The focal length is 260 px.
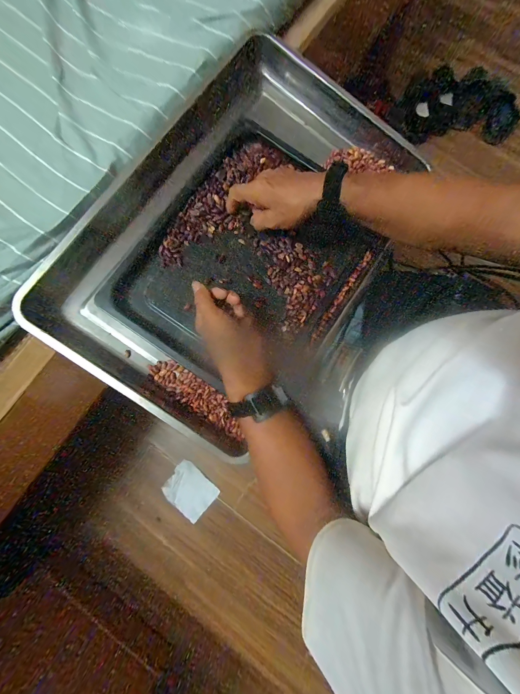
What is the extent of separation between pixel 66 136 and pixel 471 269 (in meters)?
0.602

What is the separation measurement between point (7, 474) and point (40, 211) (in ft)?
2.264

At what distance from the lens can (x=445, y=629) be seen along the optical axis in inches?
6.29

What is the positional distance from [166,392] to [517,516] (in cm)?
39.1

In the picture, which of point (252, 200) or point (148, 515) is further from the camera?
point (148, 515)

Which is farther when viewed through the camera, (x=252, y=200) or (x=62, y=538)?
(x=62, y=538)

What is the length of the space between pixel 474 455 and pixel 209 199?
461 millimetres

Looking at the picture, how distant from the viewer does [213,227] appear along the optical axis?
424 millimetres

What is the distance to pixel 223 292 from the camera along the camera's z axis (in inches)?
14.05

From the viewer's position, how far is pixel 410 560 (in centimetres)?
20.2

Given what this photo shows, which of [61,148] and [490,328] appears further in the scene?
[61,148]

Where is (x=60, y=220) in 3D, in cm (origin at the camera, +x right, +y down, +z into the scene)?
(-28.4, -18.2, 37.8)

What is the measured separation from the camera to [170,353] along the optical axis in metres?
0.388

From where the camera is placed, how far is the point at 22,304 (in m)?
0.366

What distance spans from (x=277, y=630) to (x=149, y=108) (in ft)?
4.112

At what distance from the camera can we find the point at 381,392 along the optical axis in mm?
293

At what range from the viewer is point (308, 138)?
0.462m

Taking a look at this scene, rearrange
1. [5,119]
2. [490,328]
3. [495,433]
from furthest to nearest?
[5,119] > [490,328] > [495,433]

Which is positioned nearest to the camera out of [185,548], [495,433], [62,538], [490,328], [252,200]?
[495,433]

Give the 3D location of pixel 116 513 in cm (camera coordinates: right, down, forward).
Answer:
(-41.4, 47.5, 79.2)

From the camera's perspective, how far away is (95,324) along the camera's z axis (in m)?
0.412

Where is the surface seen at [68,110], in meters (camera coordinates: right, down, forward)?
(-0.288, -0.359, 0.395)

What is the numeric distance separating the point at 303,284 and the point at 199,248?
0.587ft
